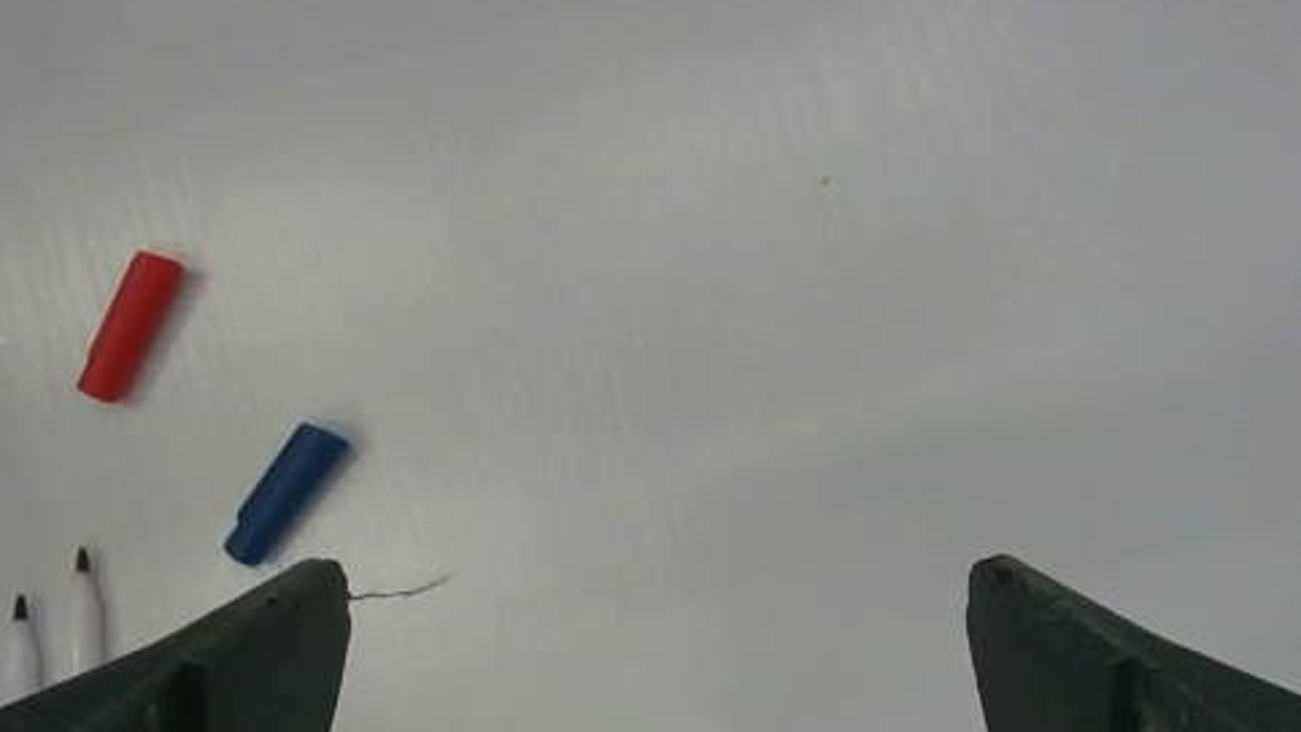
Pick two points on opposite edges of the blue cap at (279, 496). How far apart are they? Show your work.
True span: about 4.0 cm
Edges: (234, 558), (327, 433)
Apparent span = sqrt((327 - 234)^2 + (558 - 433)^2) = 156 px
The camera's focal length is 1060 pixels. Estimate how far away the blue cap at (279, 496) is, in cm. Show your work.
Depth = focal length * true span / apparent span = 1060 * 4.0 / 156 = 27.2 cm
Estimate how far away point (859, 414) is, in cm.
26.3
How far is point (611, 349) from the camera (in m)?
0.27
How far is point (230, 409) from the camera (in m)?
0.28
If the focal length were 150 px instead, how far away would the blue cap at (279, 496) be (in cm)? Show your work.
Depth = focal length * true span / apparent span = 150 * 4.0 / 156 = 3.8 cm
